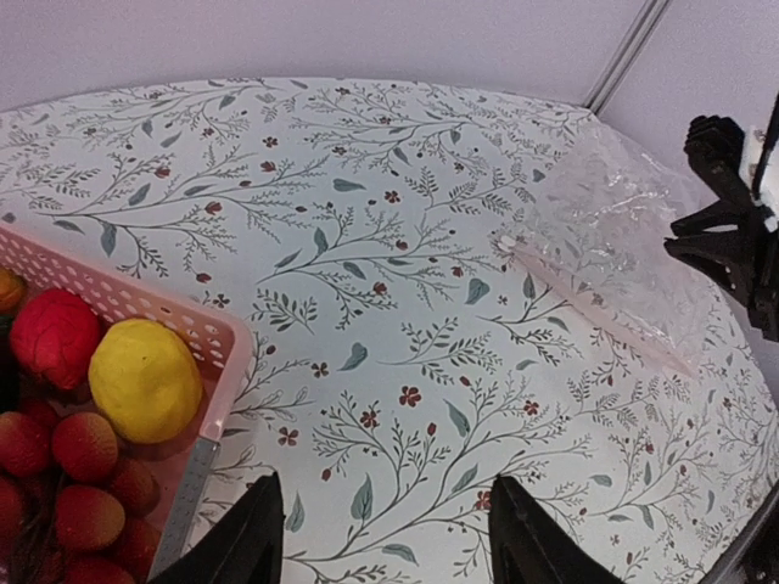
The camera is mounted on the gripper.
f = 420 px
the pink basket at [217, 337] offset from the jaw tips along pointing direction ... 12.3 centimetres.
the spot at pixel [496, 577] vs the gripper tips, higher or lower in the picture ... Lower.
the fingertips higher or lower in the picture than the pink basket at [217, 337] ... Lower.
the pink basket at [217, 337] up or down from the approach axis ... Down.
